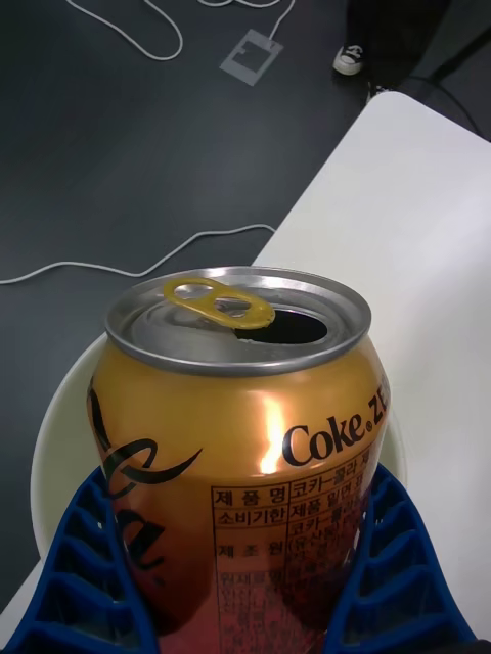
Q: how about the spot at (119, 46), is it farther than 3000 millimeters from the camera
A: No
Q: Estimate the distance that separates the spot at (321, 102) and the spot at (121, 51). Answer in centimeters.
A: Approximately 76.0 centimeters
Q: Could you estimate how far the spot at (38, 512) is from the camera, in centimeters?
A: Approximately 20.8 centimeters
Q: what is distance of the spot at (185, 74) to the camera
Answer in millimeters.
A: Approximately 1451 millimeters
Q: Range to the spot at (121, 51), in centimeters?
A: Approximately 146.4 centimeters
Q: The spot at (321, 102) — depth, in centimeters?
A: Approximately 144.1 centimeters
